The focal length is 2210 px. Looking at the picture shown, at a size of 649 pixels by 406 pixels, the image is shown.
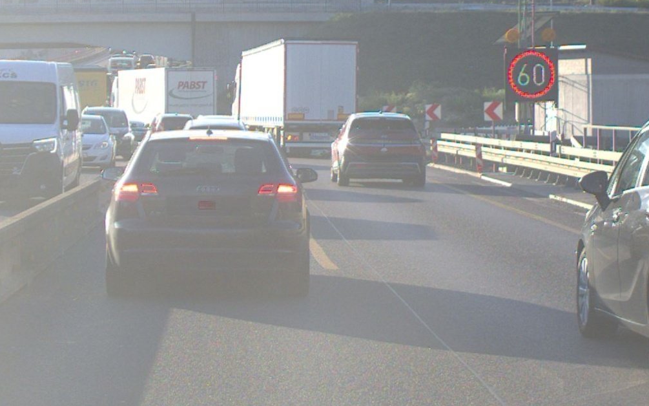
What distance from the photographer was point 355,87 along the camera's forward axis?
7416 centimetres

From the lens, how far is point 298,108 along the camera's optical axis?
73.7 meters

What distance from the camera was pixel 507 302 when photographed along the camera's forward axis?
18762mm

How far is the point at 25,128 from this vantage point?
36222 millimetres

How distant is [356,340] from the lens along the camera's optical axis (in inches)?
608

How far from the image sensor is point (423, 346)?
49.5ft

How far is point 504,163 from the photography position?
5467 centimetres

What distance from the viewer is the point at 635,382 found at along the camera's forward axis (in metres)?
13.2

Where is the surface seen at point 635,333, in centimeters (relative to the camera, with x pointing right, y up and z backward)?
(206, -86, -1473)

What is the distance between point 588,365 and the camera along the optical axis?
14.0 metres

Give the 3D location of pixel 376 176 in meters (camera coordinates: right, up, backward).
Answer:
(1.10, 0.56, -47.31)

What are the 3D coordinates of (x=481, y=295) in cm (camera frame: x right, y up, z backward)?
(137, -80, -1937)
